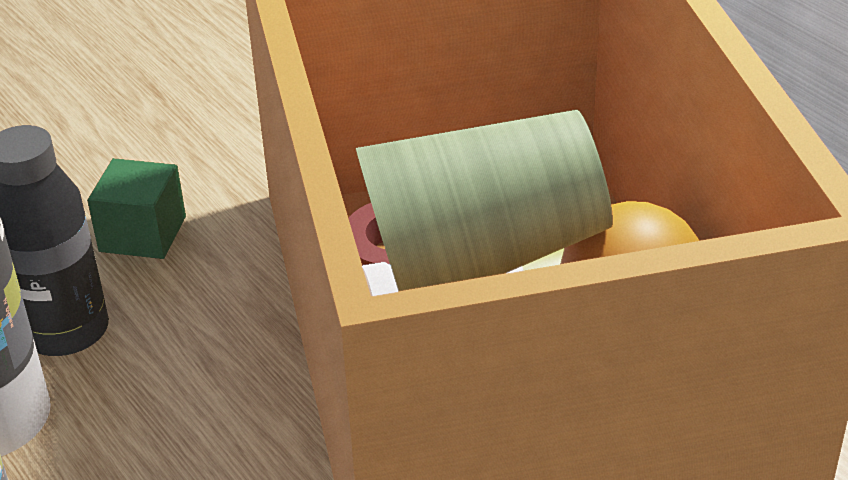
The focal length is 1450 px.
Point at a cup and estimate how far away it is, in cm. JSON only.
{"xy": [485, 197], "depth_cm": 54.7}
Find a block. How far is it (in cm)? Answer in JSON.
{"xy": [137, 208], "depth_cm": 76.4}
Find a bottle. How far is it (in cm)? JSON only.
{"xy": [49, 244], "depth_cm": 68.5}
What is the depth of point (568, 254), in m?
0.597
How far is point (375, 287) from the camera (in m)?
0.637
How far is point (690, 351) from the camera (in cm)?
53.6
